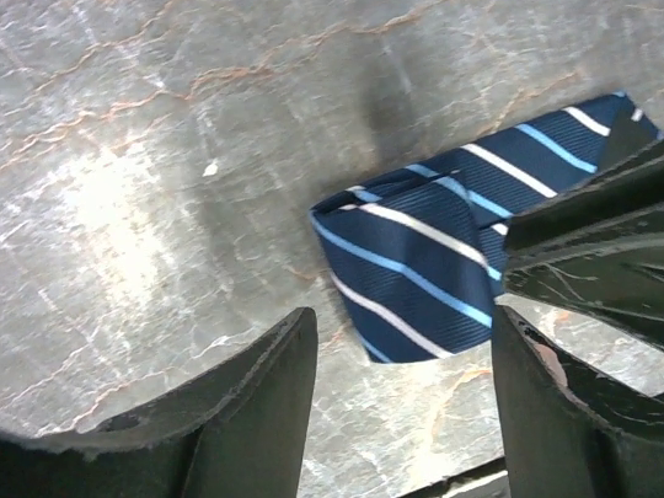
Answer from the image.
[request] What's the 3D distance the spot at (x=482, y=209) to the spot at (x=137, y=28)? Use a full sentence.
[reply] The real-world distance between the spot at (x=482, y=209) and the spot at (x=137, y=28) is approximately 14.3 cm.
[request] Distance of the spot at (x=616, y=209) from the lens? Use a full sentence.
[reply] The distance from the camera to the spot at (x=616, y=209) is 13.2 cm.
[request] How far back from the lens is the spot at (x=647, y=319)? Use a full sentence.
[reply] Measured from the camera, the spot at (x=647, y=319) is 13.5 cm away.
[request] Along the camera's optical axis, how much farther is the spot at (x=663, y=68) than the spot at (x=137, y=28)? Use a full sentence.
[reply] The camera's distance to the spot at (x=663, y=68) is greater than its distance to the spot at (x=137, y=28) by 4.2 cm.
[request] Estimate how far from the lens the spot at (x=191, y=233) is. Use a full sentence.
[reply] The photo places the spot at (x=191, y=233) at a depth of 20.2 cm.
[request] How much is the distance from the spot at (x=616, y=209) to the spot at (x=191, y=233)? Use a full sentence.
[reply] The distance of the spot at (x=616, y=209) from the spot at (x=191, y=233) is about 14.4 cm.
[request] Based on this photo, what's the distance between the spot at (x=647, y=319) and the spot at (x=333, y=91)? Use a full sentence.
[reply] distance from the spot at (x=647, y=319) to the spot at (x=333, y=91) is roughly 13.4 cm
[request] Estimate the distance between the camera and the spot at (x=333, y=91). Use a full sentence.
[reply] The z-distance from the camera to the spot at (x=333, y=91) is 20.2 cm.
